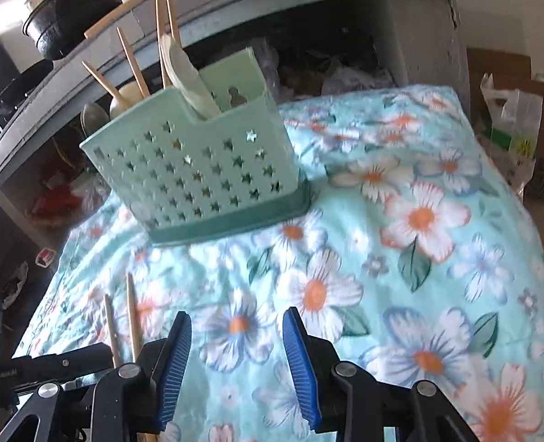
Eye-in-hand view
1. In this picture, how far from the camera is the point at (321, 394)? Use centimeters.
6.8 centimeters
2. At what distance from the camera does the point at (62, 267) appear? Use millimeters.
339 millimeters
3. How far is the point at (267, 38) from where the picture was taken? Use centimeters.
52.9 centimeters
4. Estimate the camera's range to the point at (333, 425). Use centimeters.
6.2 centimeters
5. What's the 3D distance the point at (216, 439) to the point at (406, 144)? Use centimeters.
30.7 centimeters
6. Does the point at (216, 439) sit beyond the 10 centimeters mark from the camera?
Yes
